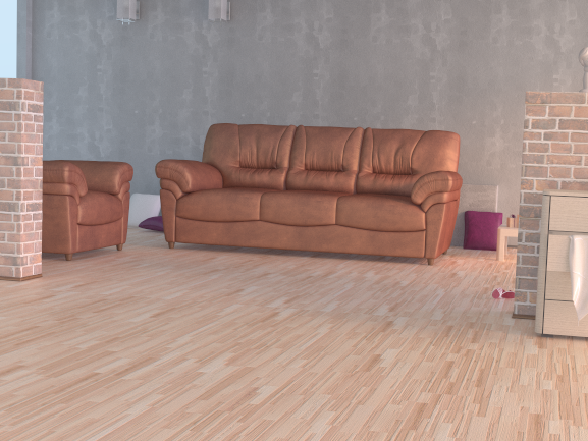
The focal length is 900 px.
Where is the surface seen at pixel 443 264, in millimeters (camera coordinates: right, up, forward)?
(1053, -308, 6292)

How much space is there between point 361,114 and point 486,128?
43.9 inches

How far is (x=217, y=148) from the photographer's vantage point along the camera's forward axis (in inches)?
288

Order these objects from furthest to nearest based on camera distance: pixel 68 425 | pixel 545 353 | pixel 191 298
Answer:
pixel 191 298 → pixel 545 353 → pixel 68 425

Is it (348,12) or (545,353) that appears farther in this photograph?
(348,12)

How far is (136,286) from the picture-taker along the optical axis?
189 inches

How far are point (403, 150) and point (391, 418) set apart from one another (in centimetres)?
458

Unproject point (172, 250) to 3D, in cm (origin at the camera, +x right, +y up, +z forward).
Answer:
(-88, -22, 665)

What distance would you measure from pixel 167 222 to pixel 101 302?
2.46m

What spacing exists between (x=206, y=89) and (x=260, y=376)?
19.0 ft

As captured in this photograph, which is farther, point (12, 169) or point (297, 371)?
point (12, 169)

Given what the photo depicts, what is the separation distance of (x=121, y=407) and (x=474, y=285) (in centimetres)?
310

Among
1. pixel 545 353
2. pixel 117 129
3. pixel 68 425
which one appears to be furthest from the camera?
pixel 117 129

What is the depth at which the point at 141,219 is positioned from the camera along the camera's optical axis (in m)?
8.28

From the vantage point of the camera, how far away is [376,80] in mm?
7966

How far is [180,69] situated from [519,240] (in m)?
5.02

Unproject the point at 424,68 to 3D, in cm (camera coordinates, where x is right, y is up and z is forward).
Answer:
(114, 132, 784)

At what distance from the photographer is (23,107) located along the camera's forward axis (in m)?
4.83

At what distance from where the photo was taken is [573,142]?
405 centimetres

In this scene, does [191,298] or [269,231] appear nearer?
[191,298]

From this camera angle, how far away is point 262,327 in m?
3.77

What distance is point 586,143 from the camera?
159 inches

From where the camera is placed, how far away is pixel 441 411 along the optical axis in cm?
256
